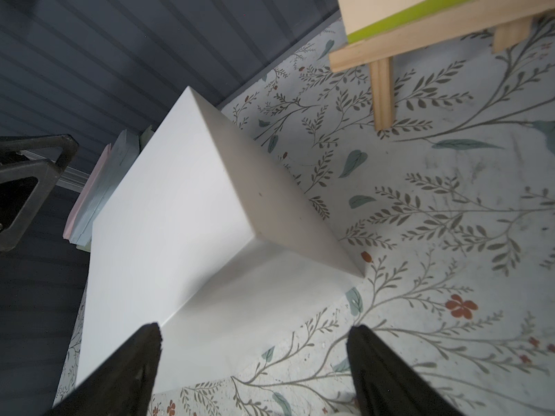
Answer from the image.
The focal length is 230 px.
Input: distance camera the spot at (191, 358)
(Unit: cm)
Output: 16.0cm
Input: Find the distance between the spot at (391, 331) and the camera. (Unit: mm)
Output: 184mm
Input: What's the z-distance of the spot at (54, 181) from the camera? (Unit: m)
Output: 0.177m
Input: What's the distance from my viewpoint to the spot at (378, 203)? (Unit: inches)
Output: 8.6in
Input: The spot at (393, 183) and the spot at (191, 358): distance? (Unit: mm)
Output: 207mm
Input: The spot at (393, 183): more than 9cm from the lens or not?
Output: yep
